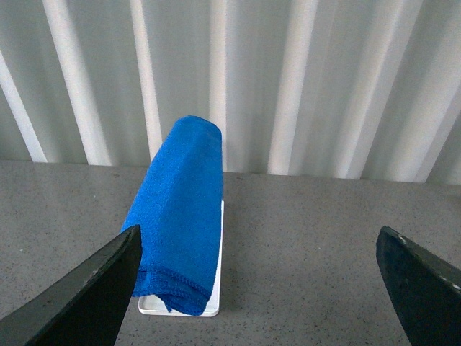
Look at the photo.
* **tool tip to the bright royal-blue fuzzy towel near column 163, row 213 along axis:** 0.147 m
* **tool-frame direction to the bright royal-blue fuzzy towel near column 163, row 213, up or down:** down
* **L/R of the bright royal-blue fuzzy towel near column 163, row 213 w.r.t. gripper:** left
